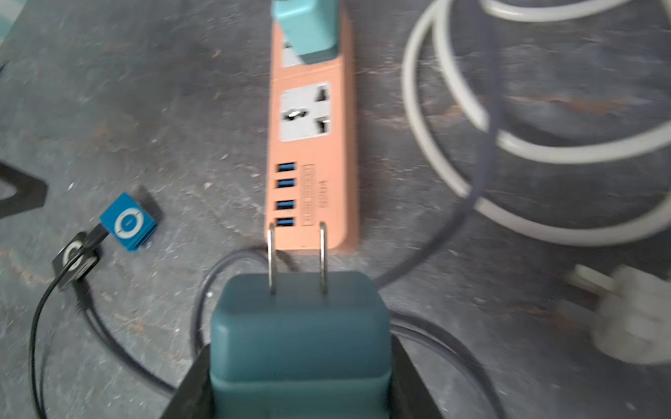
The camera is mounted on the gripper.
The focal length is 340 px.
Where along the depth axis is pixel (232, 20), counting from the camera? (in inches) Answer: Looks like 10.9 inches.
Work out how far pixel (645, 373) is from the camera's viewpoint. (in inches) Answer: The depth is 6.6 inches.
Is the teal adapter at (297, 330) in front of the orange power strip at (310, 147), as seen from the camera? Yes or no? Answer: Yes.
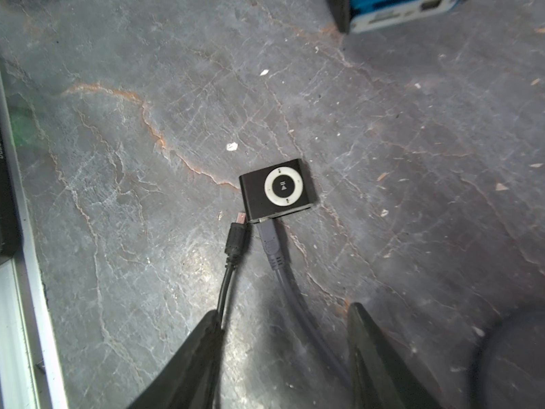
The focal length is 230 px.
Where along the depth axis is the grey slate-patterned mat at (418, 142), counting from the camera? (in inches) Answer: Looks like 5.7 inches.
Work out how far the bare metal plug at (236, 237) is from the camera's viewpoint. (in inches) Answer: The depth is 5.4 inches.
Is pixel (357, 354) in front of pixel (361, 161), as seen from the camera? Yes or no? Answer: Yes.
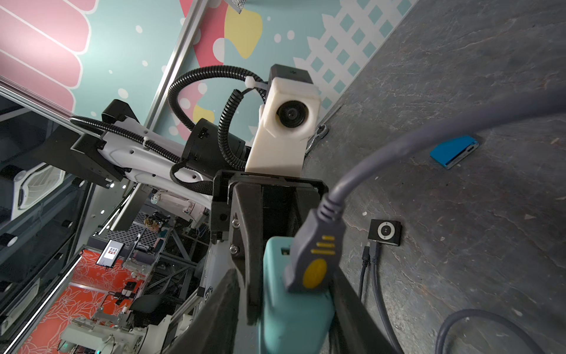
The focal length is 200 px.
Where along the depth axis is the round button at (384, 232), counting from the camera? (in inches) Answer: Looks like 10.7 inches.
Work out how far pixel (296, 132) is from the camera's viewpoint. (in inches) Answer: The depth is 5.7 inches.
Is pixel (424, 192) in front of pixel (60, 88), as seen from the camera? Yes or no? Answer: Yes.
